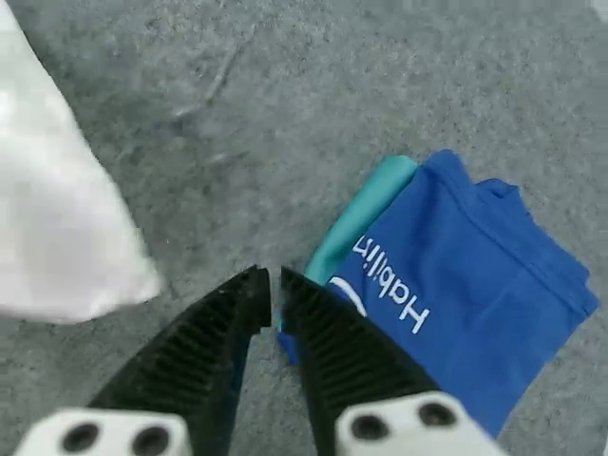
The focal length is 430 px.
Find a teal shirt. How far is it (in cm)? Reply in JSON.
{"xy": [366, 222], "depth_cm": 27.9}
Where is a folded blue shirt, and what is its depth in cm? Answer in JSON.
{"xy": [455, 285], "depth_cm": 29.2}
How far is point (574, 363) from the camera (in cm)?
41.1
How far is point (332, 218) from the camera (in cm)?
28.9
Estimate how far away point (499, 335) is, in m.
0.30
